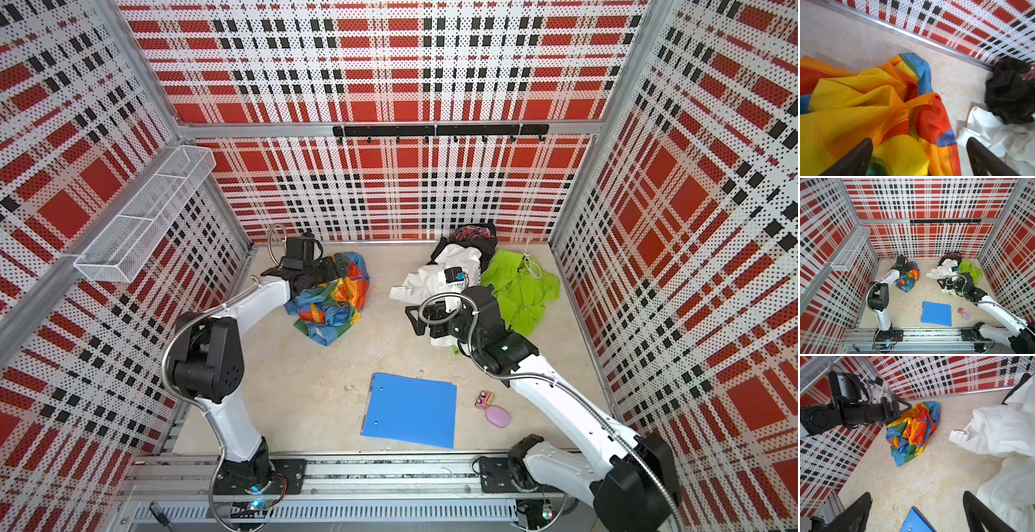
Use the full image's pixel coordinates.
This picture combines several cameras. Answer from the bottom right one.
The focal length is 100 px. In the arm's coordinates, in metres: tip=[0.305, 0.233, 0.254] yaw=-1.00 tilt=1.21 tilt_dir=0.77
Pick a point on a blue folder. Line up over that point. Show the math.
Blue folder: pixel (916, 520)
Where the gripper would land: (959, 517)
Gap right in the image: about -0.127 m
Gap up in the image: about -0.004 m
Image right, in the arm's axes = (cos(yaw), sin(yaw)) = (cos(-1.00), sin(-1.00)) = (0.540, -0.841)
Image up, in the arm's axes = (-sin(yaw), cos(yaw)) = (0.841, 0.540)
Move = gap right * image right + gap up * image up = -0.127 * (0.540, -0.841) + (-0.004) * (0.841, 0.540) = (-0.072, 0.105) m
Target = tip + move = (0.305, 0.233) + (-0.072, 0.105) = (0.233, 0.338) m
Distance to move = sqrt((-0.072)^2 + 0.105^2) = 0.127 m
Lined up before the move (within 0.02 m)? 0.127 >= 0.02, so no
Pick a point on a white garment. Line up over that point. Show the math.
White garment: pixel (1012, 432)
Where the gripper would land: (959, 517)
Gap right in the image: about 0.132 m
Gap up in the image: about 0.090 m
Image right, in the arm's axes = (cos(yaw), sin(yaw)) = (cos(-1.00), sin(-1.00)) = (0.540, -0.841)
Image up, in the arm's axes = (-sin(yaw), cos(yaw)) = (0.841, 0.540)
Move = gap right * image right + gap up * image up = 0.132 * (0.540, -0.841) + 0.090 * (0.841, 0.540) = (0.147, -0.062) m
Target = tip + move = (0.305, 0.233) + (0.147, -0.062) = (0.452, 0.171) m
Distance to move = sqrt(0.147^2 + (-0.062)^2) = 0.160 m
Lined up before the move (within 0.02 m)? 0.160 >= 0.02, so no
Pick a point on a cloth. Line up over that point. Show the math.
Cloth: pixel (913, 432)
Where the gripper would land: (959, 517)
Gap right in the image: about -0.084 m
Gap up in the image: about 0.234 m
Image right, in the arm's axes = (cos(yaw), sin(yaw)) = (cos(-1.00), sin(-1.00)) = (0.540, -0.841)
Image up, in the arm's axes = (-sin(yaw), cos(yaw)) = (0.841, 0.540)
Move = gap right * image right + gap up * image up = -0.084 * (0.540, -0.841) + 0.234 * (0.841, 0.540) = (0.151, 0.197) m
Target = tip + move = (0.305, 0.233) + (0.151, 0.197) = (0.456, 0.430) m
Distance to move = sqrt(0.151^2 + 0.197^2) = 0.248 m
Lined up before the move (within 0.02 m)? 0.248 >= 0.02, so no
